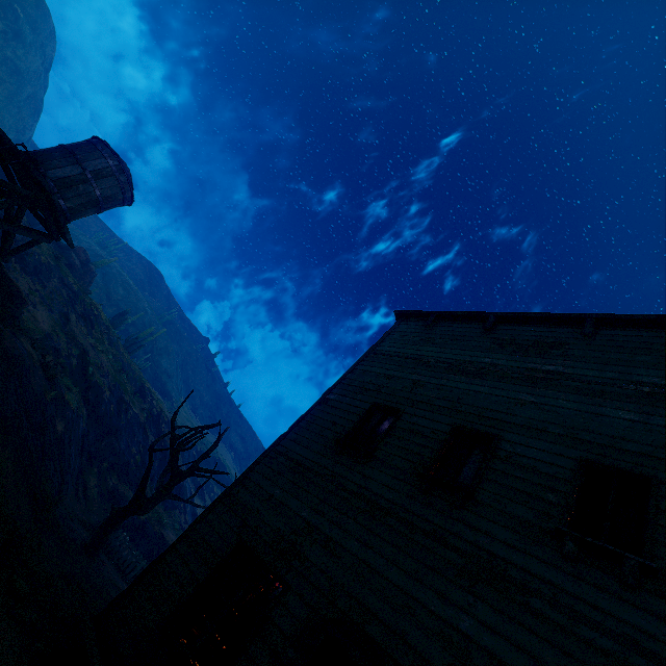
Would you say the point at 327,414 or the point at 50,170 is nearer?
the point at 327,414

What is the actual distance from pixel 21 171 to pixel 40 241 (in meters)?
2.55

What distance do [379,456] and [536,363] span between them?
3955mm

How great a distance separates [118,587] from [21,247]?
12.9 metres

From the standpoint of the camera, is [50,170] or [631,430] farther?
[50,170]

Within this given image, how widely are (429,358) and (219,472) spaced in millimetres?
10514

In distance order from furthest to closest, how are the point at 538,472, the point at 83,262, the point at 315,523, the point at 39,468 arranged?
the point at 83,262
the point at 39,468
the point at 315,523
the point at 538,472

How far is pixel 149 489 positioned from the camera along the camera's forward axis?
23.9 metres

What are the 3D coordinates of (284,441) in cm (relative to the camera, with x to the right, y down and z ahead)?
(-114, 256, 785)

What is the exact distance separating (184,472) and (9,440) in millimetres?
5935

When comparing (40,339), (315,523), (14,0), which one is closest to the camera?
(315,523)

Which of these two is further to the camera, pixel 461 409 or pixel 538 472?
pixel 461 409

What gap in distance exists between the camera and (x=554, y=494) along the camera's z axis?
4766 millimetres

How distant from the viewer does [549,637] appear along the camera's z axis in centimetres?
355

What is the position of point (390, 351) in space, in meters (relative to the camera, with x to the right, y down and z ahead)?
(1.68, 0.53, 9.68)

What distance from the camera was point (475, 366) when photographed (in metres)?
7.77

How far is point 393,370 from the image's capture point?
880cm

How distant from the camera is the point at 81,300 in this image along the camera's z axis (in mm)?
25984

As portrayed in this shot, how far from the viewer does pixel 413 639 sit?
12.9ft

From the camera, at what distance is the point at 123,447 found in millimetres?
22625

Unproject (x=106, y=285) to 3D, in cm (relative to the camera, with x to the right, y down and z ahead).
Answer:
(-3702, -774, 5447)

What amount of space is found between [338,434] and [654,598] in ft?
16.8

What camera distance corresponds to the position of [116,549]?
1425cm
